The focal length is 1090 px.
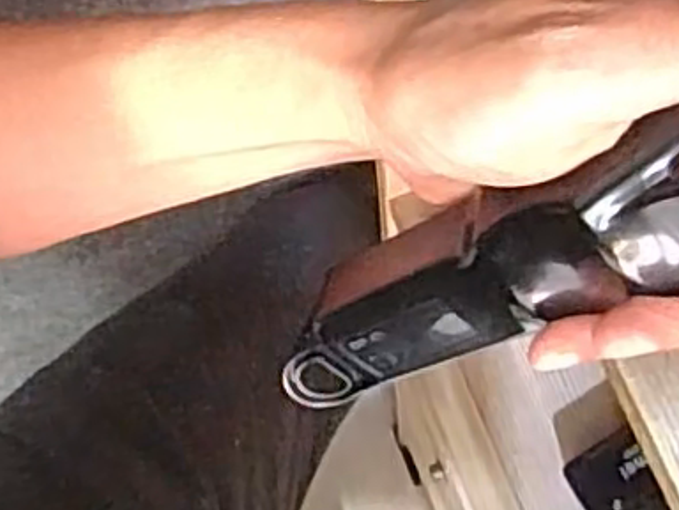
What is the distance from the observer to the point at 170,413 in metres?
0.586

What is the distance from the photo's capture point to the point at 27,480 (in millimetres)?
553

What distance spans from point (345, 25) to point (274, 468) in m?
0.378

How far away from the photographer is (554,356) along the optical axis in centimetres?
26.4

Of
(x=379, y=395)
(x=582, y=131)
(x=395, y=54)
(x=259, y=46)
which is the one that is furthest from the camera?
(x=379, y=395)

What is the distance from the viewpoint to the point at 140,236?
0.759m

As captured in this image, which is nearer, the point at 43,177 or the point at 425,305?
the point at 425,305

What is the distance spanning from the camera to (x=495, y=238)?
0.263 metres

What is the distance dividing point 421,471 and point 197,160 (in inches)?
33.34

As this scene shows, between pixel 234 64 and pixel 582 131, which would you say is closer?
pixel 582 131

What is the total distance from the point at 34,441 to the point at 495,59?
421mm

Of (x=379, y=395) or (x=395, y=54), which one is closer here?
(x=395, y=54)

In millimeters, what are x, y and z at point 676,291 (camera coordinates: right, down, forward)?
(78, 8, 248)

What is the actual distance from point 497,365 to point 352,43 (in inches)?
12.21

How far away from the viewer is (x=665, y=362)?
11.14 inches

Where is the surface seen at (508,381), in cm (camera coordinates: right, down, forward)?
(8.6, 6.4, 54.8)

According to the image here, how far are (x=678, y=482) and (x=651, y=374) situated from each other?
0.095 feet

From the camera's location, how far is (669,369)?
0.282 m

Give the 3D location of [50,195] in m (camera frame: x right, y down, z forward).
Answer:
(-0.087, -0.018, 0.332)

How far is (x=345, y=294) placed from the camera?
302 mm

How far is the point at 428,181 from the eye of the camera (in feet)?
0.940

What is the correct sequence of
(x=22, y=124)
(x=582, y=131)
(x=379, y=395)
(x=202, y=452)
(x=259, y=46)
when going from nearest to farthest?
(x=582, y=131), (x=259, y=46), (x=22, y=124), (x=202, y=452), (x=379, y=395)

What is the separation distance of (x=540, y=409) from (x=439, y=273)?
11.10 inches
